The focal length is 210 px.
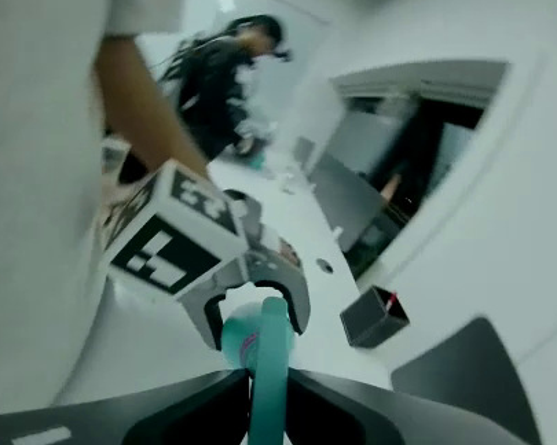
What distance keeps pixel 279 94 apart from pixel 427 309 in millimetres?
2468

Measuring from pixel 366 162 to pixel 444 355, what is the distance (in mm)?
1558

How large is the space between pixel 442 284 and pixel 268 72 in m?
2.503

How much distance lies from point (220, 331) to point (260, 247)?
0.119 metres

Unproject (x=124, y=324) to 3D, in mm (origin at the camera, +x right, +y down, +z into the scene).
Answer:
(-213, 133, 219)

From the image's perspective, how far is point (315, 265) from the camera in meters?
0.596

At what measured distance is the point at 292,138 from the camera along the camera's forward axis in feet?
8.228

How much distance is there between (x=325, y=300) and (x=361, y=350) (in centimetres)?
14.9

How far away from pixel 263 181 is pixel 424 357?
896 mm

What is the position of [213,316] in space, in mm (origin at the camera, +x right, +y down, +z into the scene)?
(-70, 100, 200)

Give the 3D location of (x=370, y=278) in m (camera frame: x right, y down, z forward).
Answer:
(0.380, 0.218, 0.790)

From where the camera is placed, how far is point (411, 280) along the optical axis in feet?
2.098

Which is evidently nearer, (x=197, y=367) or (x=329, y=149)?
(x=197, y=367)

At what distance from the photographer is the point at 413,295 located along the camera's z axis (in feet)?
1.998

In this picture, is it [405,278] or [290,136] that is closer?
[405,278]

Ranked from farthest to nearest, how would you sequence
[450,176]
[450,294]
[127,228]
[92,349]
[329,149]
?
[329,149] > [450,176] > [450,294] > [92,349] > [127,228]

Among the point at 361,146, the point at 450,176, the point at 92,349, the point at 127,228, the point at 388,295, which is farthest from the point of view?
the point at 361,146

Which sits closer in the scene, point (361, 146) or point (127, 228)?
point (127, 228)

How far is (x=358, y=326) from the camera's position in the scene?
0.393 meters

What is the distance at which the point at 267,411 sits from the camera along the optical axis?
7.1cm

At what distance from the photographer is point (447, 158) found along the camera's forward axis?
1184 mm

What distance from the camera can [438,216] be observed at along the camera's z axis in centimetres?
62.2

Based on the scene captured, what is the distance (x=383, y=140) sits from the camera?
58.04 inches
